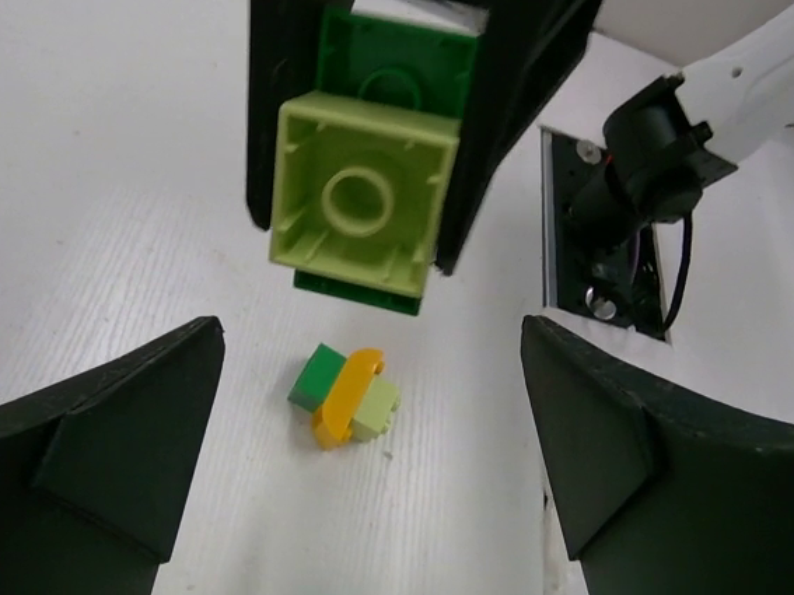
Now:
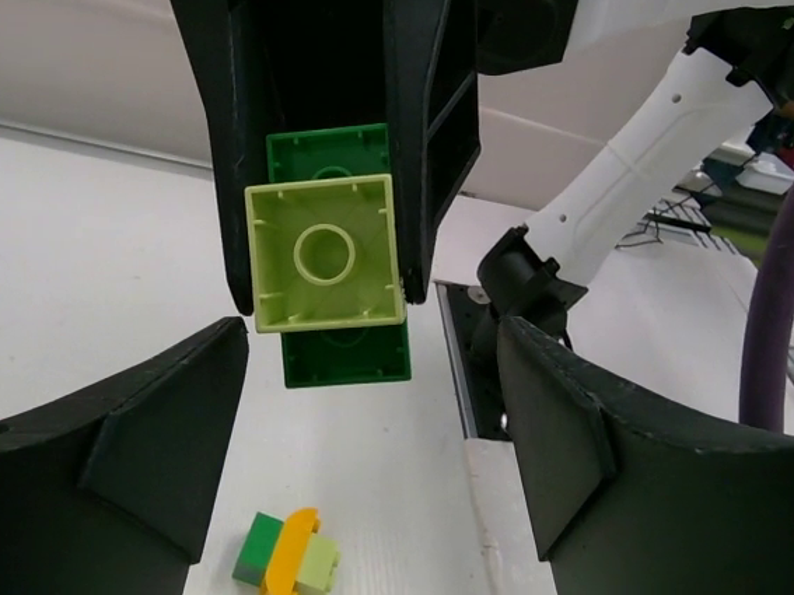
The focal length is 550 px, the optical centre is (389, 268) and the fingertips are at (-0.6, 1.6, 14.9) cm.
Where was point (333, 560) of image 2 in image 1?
[393, 404]
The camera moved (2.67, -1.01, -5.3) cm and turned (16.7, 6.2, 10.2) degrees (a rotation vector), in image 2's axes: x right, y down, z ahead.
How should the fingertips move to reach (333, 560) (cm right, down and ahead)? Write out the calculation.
Same point in image 1: (393, 404)
Lens distortion: small
Without the rotation = (393, 404) rotated by (-16.7, -6.2, -10.2) degrees = (373, 595)
Disparity in x = 373 - 333 = 40 px
Pixels from centre = 373 - 389 = -16 px
Depth = (focal length * move right - pixels from centre * move ahead) / disparity = (550 * 2.67 - (-16) * (-5.3)) / 40 = (1468.5 - 84.8) / 40 = 1383.7 / 40 = 34.6 cm
Right of the camera ≈ -3.5 cm
Down from the camera ≈ 18.6 cm
From the fingertips = (right, down, depth) - fingertips = (-3.5, 18.6, 34.6) - (-0.6, 1.6, 14.9) = (-2.9, 17.0, 19.7) cm
Between the fingers? no
